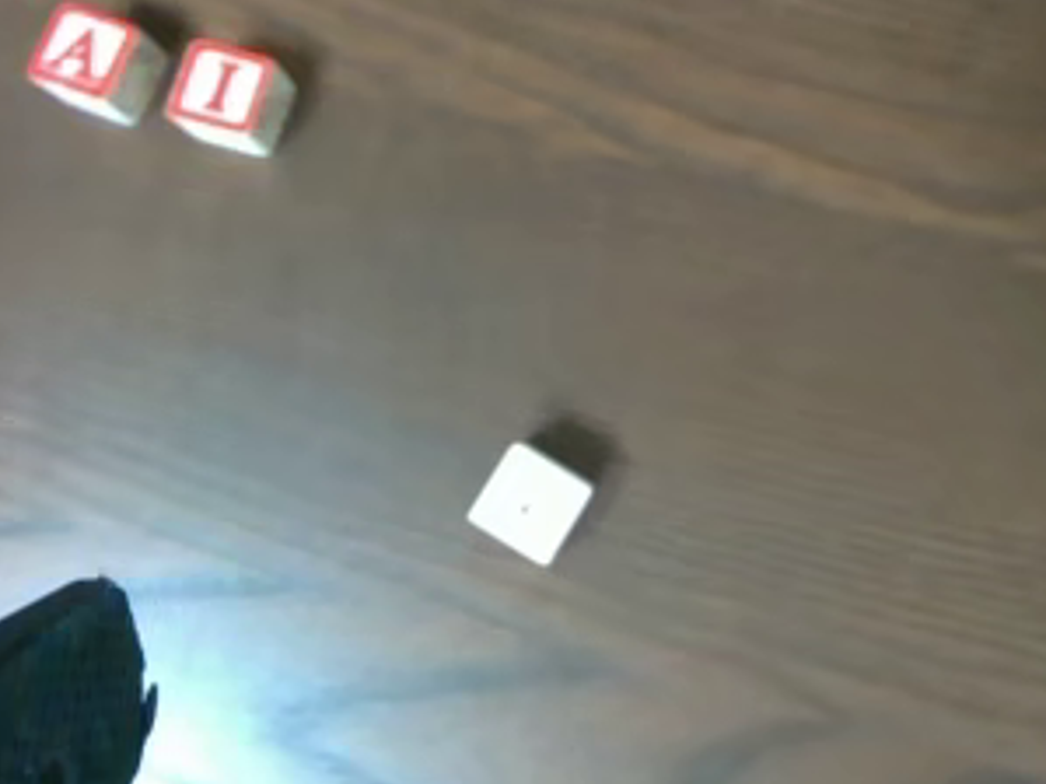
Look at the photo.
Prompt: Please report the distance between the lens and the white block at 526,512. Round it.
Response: 15 in

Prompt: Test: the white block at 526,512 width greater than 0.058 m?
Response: no

